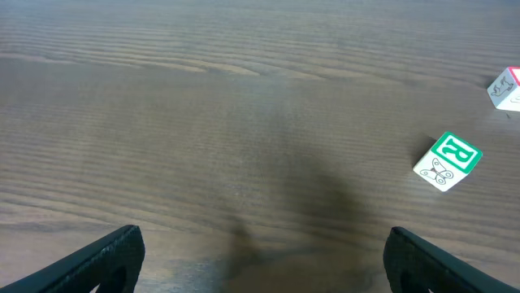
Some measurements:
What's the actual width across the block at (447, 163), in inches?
around 1.6 inches

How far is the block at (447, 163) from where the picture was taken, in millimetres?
around 197 millimetres

